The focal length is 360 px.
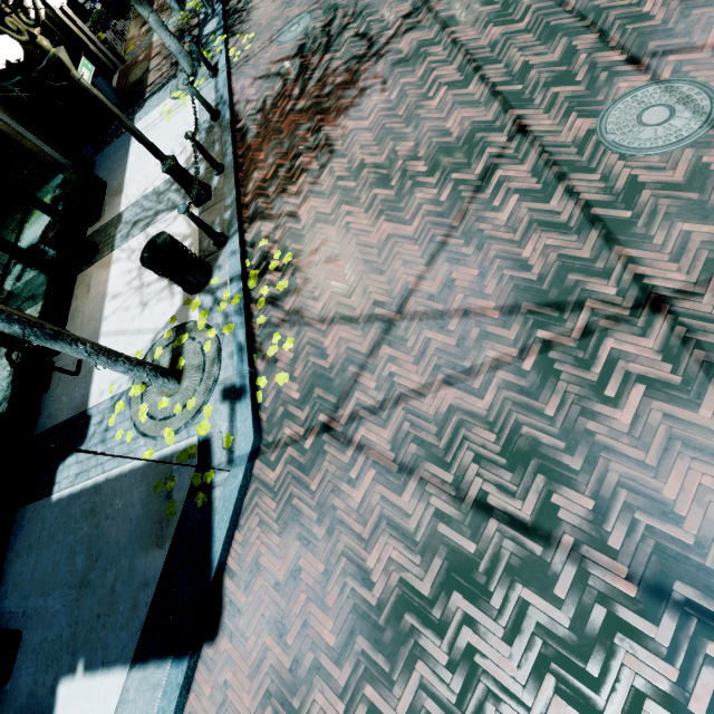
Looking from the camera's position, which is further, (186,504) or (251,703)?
(186,504)

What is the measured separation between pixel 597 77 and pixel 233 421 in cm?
611

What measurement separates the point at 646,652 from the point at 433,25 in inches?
334

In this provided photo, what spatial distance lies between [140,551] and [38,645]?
1.92 meters

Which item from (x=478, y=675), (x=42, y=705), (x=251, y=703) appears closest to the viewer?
(x=478, y=675)

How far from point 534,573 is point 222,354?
442 centimetres

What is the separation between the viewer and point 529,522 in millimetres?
2973

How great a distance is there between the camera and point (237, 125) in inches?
307

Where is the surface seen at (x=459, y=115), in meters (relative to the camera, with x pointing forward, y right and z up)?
(5.02, 1.44, 3.40)

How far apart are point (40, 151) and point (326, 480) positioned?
34.4 feet

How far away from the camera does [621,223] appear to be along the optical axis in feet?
11.6

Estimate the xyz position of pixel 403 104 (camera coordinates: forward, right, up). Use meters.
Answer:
(5.64, 0.73, 3.99)

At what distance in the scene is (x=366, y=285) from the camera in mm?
4633

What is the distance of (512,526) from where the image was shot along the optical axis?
3016 millimetres

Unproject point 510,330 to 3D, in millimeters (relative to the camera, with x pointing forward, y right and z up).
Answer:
(3617, 1554, 266)

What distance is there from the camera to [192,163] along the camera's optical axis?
7.74 meters

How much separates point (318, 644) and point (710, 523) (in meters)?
3.32

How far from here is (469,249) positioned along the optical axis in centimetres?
417

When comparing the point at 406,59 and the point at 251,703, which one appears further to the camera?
the point at 406,59

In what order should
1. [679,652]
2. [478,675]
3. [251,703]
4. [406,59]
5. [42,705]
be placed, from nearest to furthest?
1. [679,652]
2. [478,675]
3. [251,703]
4. [42,705]
5. [406,59]

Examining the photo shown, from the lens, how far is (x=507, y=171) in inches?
171

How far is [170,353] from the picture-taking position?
18.4 feet
